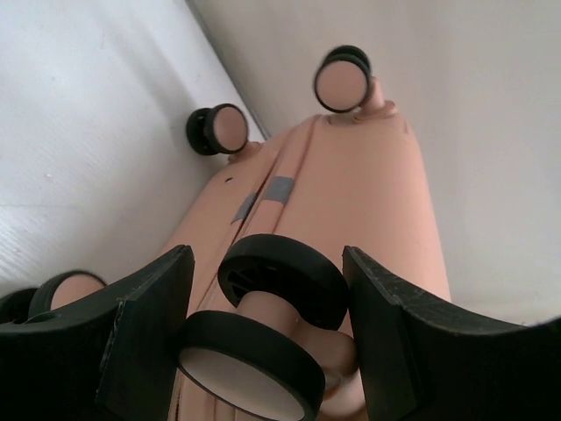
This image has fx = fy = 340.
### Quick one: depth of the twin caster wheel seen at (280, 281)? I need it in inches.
4.9

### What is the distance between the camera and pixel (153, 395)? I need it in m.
0.099

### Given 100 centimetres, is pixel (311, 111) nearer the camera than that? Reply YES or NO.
YES.

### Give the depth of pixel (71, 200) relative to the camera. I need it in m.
0.255

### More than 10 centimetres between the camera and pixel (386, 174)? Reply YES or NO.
YES.

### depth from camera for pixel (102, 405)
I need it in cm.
7.3

